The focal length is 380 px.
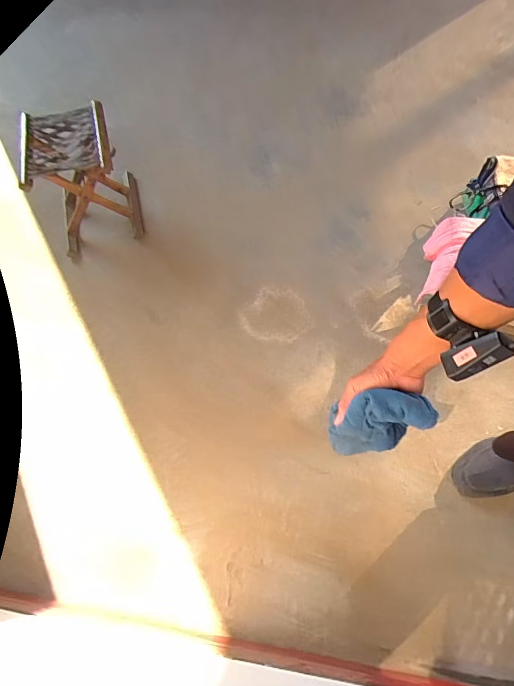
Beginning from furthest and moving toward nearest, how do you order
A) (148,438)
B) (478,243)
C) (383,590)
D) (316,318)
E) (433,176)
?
(433,176) → (316,318) → (148,438) → (383,590) → (478,243)

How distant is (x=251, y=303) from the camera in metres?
1.058

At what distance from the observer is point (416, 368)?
50.1cm

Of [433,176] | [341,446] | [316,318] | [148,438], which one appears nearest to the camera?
[341,446]

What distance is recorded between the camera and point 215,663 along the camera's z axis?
0.620 m

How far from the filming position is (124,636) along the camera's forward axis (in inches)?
24.64

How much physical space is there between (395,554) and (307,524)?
18.0 cm

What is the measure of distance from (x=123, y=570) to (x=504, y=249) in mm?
868

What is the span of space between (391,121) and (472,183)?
1.790ft

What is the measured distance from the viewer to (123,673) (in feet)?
1.840

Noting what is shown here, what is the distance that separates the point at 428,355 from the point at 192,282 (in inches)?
29.14

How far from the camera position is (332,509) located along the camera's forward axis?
81.5 centimetres

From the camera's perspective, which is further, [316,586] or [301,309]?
[301,309]

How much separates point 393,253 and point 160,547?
0.959m

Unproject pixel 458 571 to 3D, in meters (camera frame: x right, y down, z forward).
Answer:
(0.393, 0.444, 0.747)

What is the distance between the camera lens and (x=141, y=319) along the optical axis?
104.5 centimetres

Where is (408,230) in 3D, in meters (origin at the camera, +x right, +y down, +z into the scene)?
(0.456, -0.338, 1.158)

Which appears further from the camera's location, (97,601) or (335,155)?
(335,155)

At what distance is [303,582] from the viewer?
0.753 m

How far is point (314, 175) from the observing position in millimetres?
1306

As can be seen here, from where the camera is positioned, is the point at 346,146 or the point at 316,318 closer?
the point at 316,318

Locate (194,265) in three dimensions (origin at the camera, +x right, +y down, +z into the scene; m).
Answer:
(-0.177, -0.219, 1.087)

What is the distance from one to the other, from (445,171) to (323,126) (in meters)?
0.435
